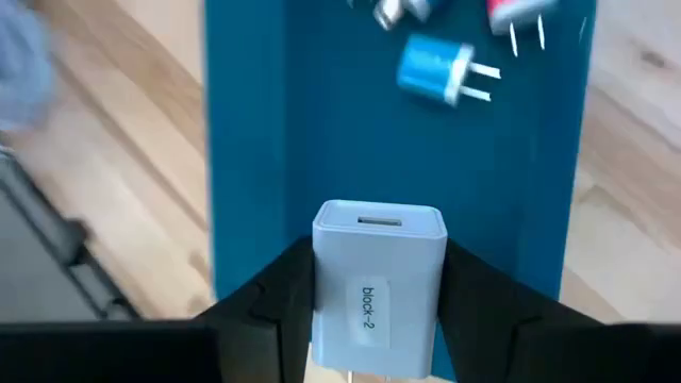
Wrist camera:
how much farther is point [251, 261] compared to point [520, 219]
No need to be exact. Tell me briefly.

By about 0.04 m.

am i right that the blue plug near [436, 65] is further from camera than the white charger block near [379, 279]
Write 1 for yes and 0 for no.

1

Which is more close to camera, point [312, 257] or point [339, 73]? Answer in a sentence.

Point [312, 257] is nearer.

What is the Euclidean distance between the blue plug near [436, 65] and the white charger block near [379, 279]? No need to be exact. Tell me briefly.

roughly 0.13 m

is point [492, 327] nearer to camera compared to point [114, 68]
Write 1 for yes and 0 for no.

1

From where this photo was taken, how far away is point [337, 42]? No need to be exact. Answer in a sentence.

The depth is 0.23 m.

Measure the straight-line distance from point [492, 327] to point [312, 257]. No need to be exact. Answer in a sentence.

I get 0.05 m.

